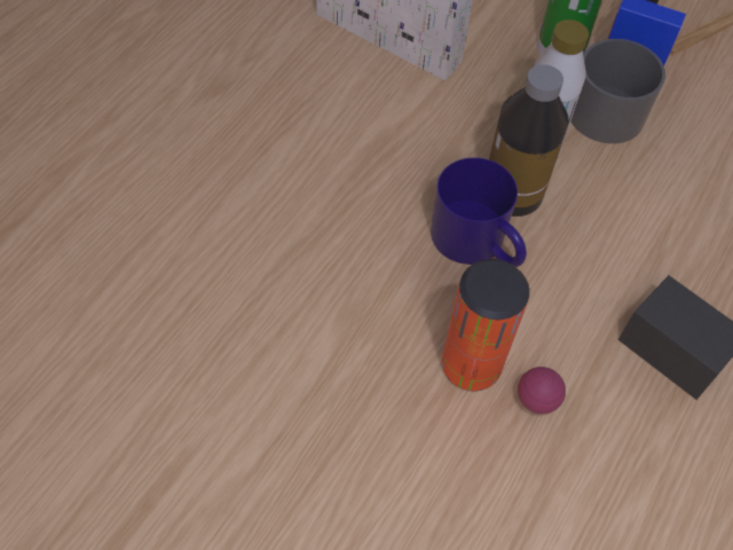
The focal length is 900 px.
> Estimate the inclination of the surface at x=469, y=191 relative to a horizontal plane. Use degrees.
89
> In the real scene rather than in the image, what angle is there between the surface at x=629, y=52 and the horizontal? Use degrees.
90
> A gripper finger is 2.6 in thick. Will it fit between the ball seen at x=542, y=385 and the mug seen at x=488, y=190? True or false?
true
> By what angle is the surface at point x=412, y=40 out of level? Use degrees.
90
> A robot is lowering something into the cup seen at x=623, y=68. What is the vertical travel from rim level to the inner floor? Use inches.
2.5
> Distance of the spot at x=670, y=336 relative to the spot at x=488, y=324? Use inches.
7.1
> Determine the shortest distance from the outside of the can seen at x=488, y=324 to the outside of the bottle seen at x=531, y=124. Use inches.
5.6
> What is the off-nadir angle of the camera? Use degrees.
32
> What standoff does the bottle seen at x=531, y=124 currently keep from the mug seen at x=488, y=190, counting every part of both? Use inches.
0.2
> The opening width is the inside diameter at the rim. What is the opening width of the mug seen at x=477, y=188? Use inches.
2.7
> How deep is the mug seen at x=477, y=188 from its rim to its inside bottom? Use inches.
2.5
